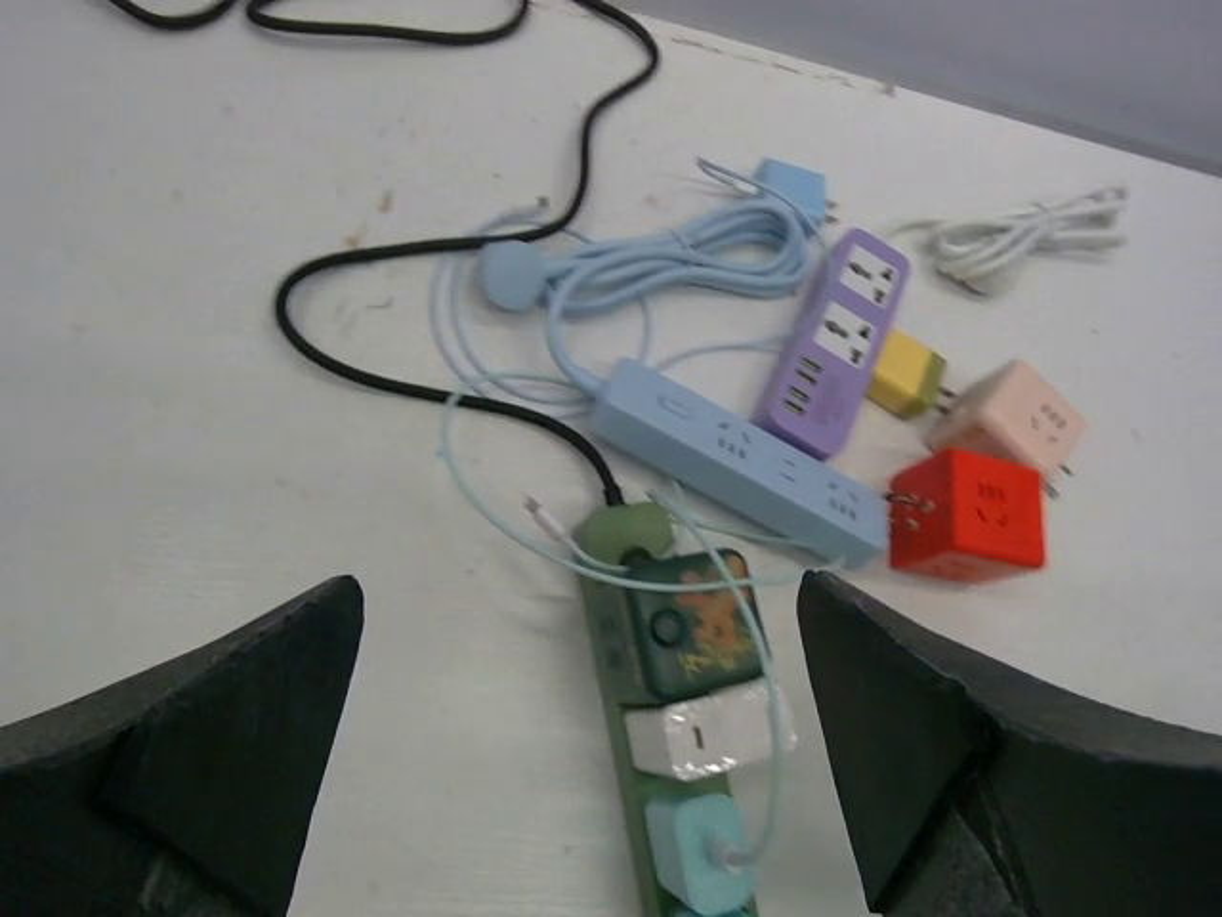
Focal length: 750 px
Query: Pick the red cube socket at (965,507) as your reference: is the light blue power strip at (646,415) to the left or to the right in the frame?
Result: Left
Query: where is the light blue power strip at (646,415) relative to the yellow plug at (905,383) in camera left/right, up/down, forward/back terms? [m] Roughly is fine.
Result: 0.16 m to the left; 0.02 m down; 0.07 m back
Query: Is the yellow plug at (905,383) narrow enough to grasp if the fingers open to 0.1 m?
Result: Yep
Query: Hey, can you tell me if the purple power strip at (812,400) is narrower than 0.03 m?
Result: Nope
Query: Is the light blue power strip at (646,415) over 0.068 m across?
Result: Nope
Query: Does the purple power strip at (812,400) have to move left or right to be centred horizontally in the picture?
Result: Left
